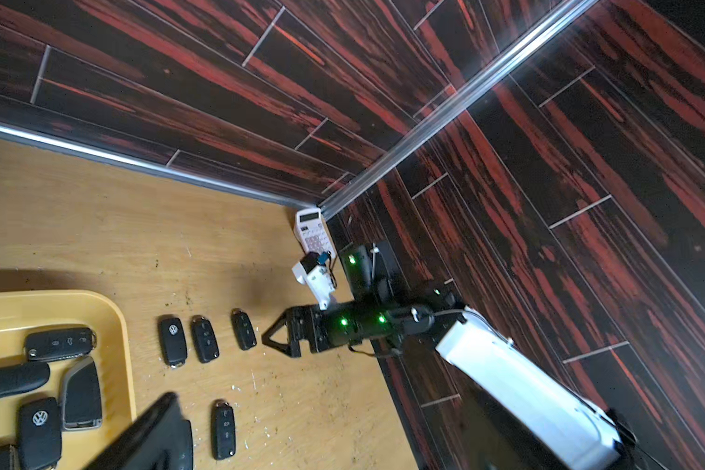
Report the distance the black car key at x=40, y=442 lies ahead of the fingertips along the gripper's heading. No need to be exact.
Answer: To be level with the black car key at x=40, y=442, the gripper must still advance 5 in.
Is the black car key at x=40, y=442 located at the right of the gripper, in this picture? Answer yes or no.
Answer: No
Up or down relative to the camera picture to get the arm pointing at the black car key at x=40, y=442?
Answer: To face the black car key at x=40, y=442 head-on, the arm should shift in its camera frame down.
